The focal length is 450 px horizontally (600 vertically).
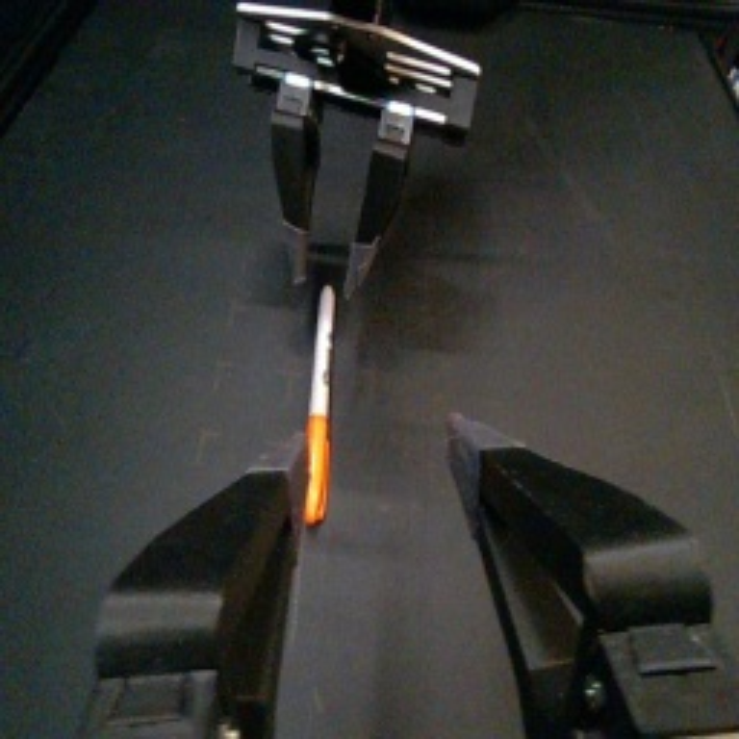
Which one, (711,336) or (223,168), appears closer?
(711,336)

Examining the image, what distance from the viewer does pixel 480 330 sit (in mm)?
330

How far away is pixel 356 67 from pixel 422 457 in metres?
0.17

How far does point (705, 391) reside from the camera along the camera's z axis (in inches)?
12.36

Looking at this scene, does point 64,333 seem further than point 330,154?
No

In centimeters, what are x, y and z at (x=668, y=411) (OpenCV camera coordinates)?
(20.5, 1.9, 30.6)

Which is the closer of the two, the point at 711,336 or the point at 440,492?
the point at 440,492

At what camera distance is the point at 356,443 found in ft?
0.95

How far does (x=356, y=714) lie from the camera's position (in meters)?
0.23

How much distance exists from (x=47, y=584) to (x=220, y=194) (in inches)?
9.79

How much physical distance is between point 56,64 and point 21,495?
0.37 meters

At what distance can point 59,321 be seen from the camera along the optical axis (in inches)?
12.76

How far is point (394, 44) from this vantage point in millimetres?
232

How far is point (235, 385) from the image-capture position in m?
0.30

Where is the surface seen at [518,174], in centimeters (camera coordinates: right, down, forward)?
(13.5, -13.5, 40.6)

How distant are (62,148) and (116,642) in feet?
1.51

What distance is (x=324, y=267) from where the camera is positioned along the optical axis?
353 mm

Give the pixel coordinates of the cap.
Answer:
[310, 466]
